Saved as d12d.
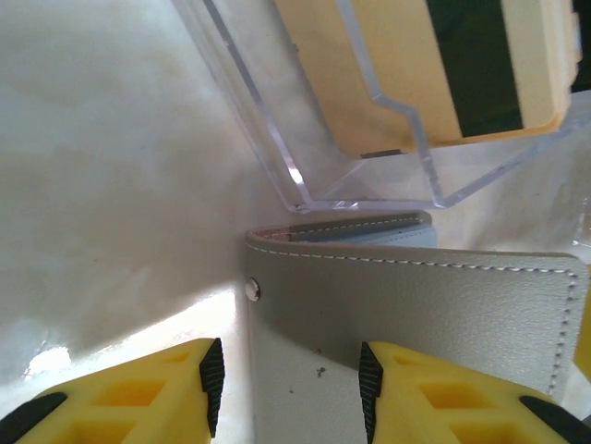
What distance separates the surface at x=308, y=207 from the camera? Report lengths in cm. 11.8
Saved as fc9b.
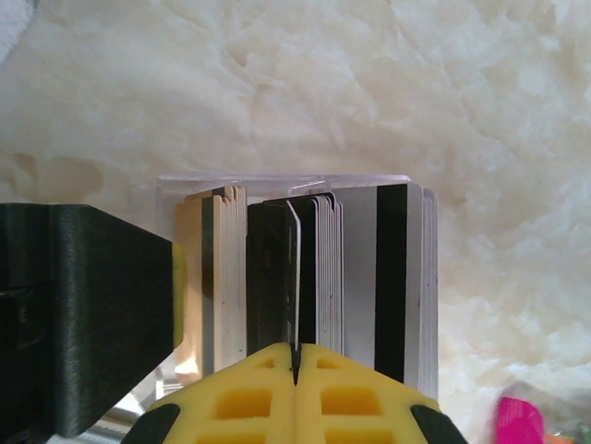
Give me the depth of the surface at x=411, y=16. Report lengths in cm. 22.2
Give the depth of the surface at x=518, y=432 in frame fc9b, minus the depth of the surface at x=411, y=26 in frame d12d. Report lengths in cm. 13.9
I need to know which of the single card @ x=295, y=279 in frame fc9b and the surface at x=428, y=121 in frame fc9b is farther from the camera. surface at x=428, y=121 in frame fc9b
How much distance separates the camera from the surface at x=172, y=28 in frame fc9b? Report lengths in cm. 18.8
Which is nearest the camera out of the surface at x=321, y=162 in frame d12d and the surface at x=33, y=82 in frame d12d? surface at x=33, y=82 in frame d12d
